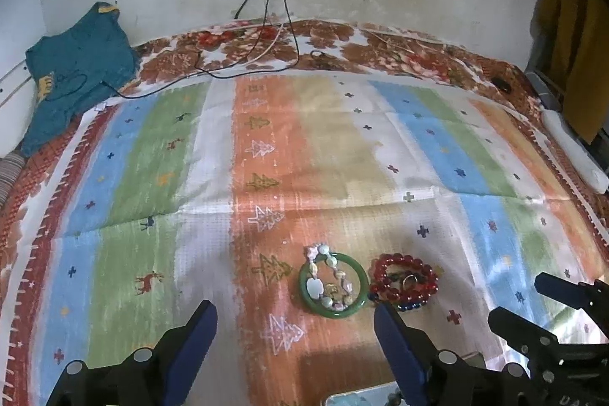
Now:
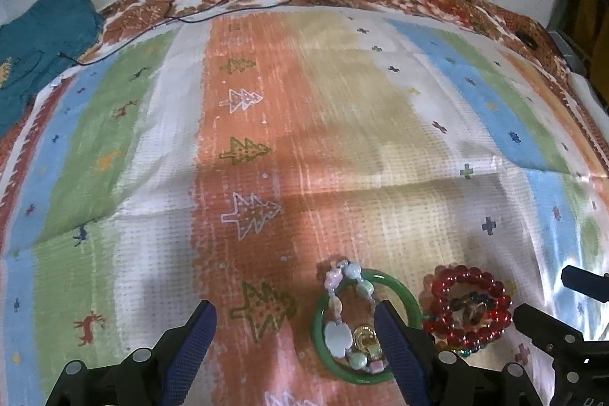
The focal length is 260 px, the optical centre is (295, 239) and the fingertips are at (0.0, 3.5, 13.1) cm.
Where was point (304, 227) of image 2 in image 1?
[297, 226]
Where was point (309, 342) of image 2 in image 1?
[298, 290]
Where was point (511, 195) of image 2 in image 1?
[444, 212]
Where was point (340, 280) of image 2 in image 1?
[316, 254]
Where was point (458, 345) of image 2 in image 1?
[394, 300]
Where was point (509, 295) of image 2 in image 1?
[436, 275]
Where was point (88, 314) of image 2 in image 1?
[149, 272]
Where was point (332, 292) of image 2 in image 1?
[311, 261]
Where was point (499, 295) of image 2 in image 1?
[428, 274]
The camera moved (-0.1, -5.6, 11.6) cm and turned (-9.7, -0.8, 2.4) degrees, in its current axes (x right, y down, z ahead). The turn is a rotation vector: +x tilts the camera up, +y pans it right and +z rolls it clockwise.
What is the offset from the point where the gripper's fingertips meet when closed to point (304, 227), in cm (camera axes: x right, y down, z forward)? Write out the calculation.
Match in image 1: (297, 226)
Lens distortion: small
Without the rotation = (297, 226) rotated by (9.7, 0.8, -2.4) degrees = (299, 181)
Parallax in y = 181 − 227 = -46 px
Pixels from centre = 181 − 239 = -58 px
Depth = (focal length × move down − pixels from centre × move ahead) / parallax = (260 × (-5.6) − (-58) × 11.6) / (-46) = (-1456 − (-672.8)) / (-46) = -783.2 / (-46) = 17.0 cm
Right of the camera = (x − centre x) × depth / focal length = (304 − 295) × 17.0 / 260 = 0.6 cm
Down from the camera = (y − centre y) × depth / focal length = (227 − 239) × 17.0 / 260 = -0.8 cm
Offset = (right, down, depth) − fingertips = (0.6, -0.8, 17.0) − (0.0, 3.5, 13.1) = (0.6, -4.3, 3.9) cm
Would the fingertips close on that exact spot? no
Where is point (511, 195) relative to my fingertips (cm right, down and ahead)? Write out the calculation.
Match in image 1: (444, 212)
Lens distortion: too large to triangulate
Estimated depth ≈ 18.4 cm
Right of the camera ≈ 20.9 cm
Down from the camera ≈ -4.2 cm
Offset = (right, down, depth) − fingertips = (20.9, -4.2, 18.4) − (0.0, 3.5, 13.1) = (20.9, -7.7, 5.3) cm
Would the fingertips close on that exact spot? no
